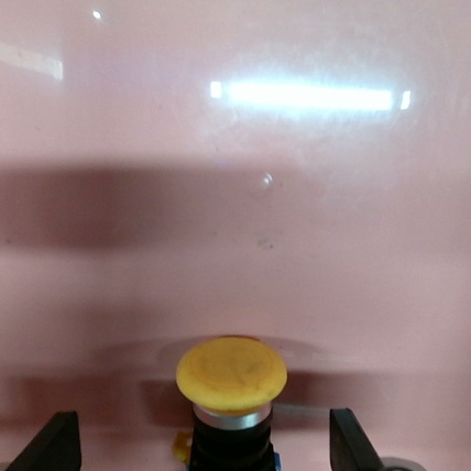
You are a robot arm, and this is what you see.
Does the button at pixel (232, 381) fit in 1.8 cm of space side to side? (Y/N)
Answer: N
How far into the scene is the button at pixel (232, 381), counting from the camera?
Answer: ~14.1 cm
